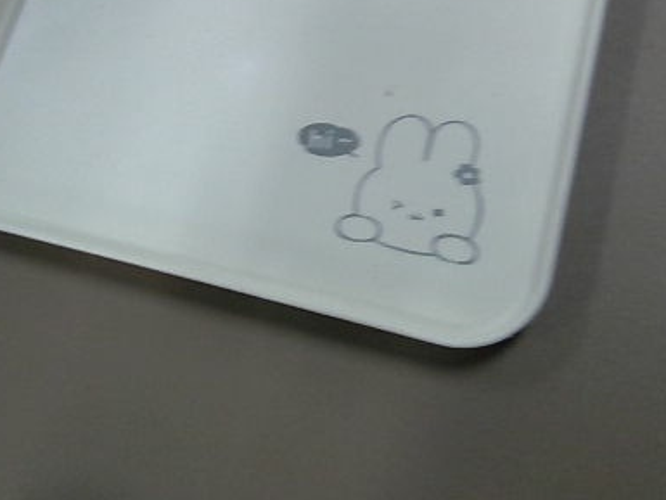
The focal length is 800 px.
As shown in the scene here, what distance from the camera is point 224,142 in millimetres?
371

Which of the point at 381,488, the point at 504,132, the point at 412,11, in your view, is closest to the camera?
the point at 381,488

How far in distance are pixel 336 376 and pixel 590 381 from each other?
0.317ft

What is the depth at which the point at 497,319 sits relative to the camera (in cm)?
32.5

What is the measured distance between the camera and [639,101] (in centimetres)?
34.1

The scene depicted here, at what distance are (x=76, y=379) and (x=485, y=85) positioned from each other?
8.76 inches

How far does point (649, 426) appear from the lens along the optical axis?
0.31 meters

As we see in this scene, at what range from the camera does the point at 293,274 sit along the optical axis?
347 mm

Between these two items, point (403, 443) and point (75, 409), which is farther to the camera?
point (75, 409)

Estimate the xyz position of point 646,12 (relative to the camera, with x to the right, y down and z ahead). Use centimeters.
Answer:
(13.4, -10.2, 35.2)

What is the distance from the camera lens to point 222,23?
391 mm

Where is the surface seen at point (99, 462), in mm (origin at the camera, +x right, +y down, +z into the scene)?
(-100, 91, 339)

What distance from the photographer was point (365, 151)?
356 millimetres

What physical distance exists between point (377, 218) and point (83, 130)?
0.16m

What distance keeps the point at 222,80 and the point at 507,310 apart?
171mm

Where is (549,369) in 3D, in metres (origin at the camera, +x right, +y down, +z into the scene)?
(0.082, 0.045, 0.318)

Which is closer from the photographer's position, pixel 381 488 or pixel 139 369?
pixel 381 488

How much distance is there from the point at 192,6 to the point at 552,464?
26.8 cm

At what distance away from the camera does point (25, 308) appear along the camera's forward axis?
1.203ft

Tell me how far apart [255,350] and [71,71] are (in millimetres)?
178

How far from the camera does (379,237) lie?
0.34 metres

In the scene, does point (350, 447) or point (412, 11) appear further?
point (412, 11)

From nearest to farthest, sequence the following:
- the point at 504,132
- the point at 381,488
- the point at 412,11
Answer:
the point at 381,488 < the point at 504,132 < the point at 412,11
